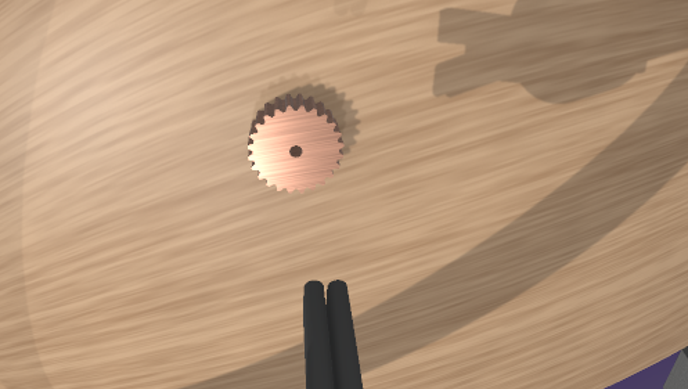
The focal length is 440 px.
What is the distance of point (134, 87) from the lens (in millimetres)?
184

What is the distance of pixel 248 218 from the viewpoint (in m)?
0.228

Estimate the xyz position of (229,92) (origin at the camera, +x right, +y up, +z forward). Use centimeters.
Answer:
(-5.2, 4.8, 19.3)

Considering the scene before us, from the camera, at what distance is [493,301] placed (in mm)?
286

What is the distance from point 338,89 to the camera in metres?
0.201

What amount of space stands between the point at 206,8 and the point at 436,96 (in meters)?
0.114

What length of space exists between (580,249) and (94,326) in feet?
1.109

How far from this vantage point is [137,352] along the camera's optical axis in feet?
0.889

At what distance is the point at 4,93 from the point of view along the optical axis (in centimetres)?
17.1

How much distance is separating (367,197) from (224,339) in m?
0.138

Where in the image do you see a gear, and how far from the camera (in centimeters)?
(288,133), 18.9 centimeters

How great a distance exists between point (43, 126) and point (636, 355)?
0.528 m

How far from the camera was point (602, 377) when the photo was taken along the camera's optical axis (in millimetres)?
374

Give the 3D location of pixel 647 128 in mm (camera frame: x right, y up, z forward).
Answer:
(193, 45, 233)

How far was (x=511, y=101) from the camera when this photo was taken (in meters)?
0.215
